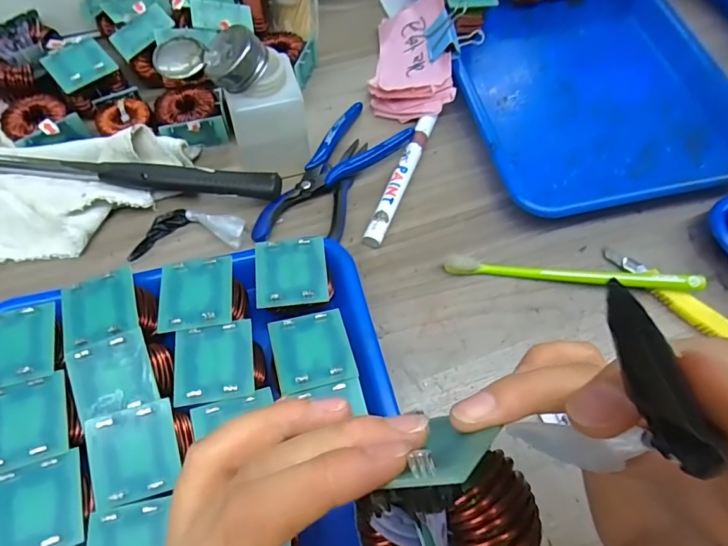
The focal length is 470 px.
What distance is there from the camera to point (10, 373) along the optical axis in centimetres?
26.0

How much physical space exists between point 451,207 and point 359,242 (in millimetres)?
84

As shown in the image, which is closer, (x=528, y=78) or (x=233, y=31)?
(x=233, y=31)

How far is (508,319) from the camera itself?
345 mm

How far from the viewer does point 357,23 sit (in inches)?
19.41

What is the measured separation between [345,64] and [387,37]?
1.93 inches

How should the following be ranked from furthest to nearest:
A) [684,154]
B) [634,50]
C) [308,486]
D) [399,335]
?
[634,50]
[684,154]
[399,335]
[308,486]

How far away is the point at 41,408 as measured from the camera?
0.255 m

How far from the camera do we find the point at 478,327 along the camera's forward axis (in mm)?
340

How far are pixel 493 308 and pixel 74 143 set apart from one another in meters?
0.346

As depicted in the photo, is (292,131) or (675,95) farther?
(675,95)

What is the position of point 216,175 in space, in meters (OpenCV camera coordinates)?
(-0.113, -0.074, 0.356)

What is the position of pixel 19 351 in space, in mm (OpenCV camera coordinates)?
(-197, 45, 266)

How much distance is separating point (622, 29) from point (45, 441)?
2.073ft

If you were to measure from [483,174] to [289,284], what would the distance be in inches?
8.15

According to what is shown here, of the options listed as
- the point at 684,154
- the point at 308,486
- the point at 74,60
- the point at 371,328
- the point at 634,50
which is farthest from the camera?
the point at 634,50

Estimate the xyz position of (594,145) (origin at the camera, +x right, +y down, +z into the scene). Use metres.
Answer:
(0.214, -0.119, 0.432)

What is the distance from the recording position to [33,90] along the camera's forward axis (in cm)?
38.3

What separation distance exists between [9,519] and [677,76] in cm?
63.5

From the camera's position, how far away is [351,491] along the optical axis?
10.8cm

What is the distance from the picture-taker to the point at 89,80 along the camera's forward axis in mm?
371

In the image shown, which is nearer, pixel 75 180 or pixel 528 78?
pixel 75 180

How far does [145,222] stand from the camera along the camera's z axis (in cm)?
35.7
